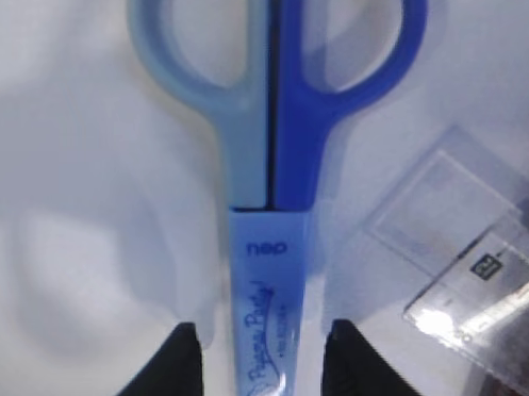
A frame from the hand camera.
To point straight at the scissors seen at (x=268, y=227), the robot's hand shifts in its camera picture up.
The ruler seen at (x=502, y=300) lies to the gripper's right.
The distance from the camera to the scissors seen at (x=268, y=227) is 11.0 cm.
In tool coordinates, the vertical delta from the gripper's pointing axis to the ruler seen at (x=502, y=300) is 1.4 cm up.
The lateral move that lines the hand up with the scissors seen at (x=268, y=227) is 0.2 cm right.
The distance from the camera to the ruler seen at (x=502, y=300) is 11.0 cm.
